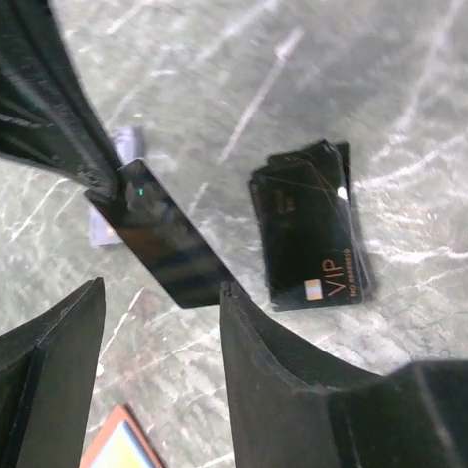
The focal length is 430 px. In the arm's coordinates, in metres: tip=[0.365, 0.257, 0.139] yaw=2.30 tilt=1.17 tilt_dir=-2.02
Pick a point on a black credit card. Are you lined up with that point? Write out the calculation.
Black credit card: pixel (164, 239)
Going straight down, the gripper lands at: (316, 295)
Gap right in the picture ≈ -0.033 m
Gap up in the picture ≈ 0.025 m
Picture right, in the arm's axes = (cos(yaw), sin(yaw)) = (cos(2.30), sin(2.30)) = (-0.666, 0.746)
Picture up, in the arm's axes = (-sin(yaw), cos(yaw)) = (-0.746, -0.666)
Move = gap right × picture right + gap up × picture up = -0.033 × (-0.666, 0.746) + 0.025 × (-0.746, -0.666) = (0.003, -0.041) m
New position = tip + move = (0.365, 0.257) + (0.003, -0.041) = (0.368, 0.216) m
Distance to move = √(0.003² + (-0.041)²) = 0.041 m
Lined up (within 0.02 m)? 0.041 ≥ 0.02, so no
